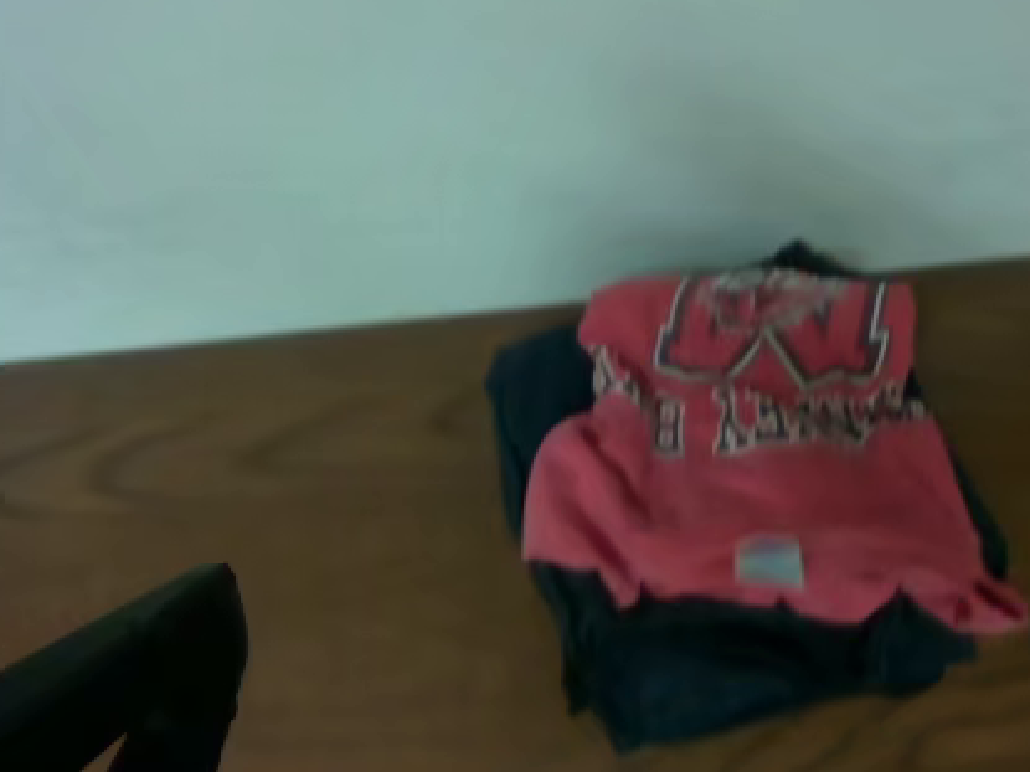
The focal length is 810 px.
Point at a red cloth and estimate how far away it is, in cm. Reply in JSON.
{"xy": [753, 438], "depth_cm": 44.7}
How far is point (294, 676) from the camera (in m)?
0.49
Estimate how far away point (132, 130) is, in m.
0.46
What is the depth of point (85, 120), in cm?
44.9
